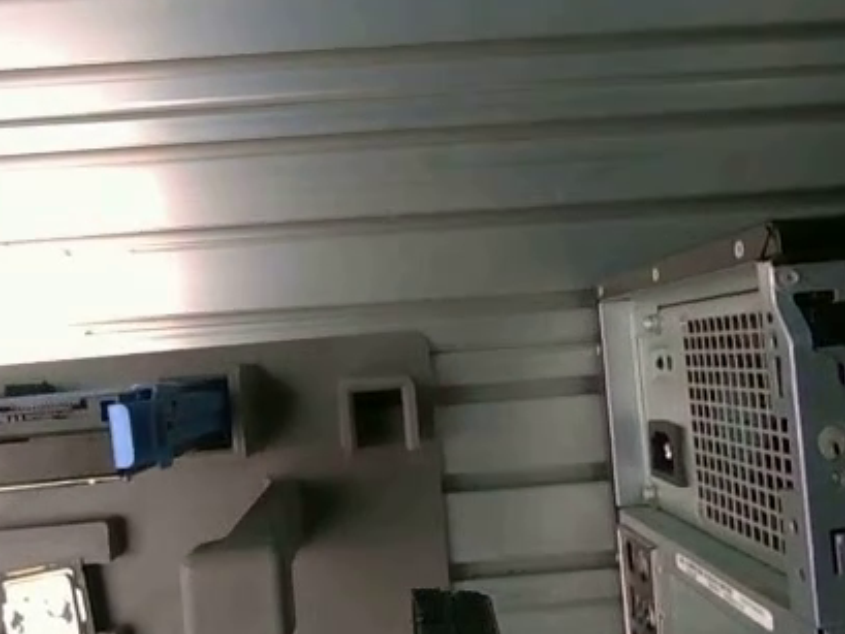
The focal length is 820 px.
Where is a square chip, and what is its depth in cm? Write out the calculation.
Position in the image: (42, 610)
Edges: (3, 619), (84, 603)
Apparent size = √((84 − 3)² + (619 − 603)²) = 83 px
Real size ≈ 3.4 cm
Distance = focal length × real size / apparent size = 820 × 3.4 / 83 = 33.6 cm
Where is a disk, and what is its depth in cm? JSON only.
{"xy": [7, 426], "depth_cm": 21.4}
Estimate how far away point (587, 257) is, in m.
0.376
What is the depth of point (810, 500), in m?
0.200
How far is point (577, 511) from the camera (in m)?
0.370
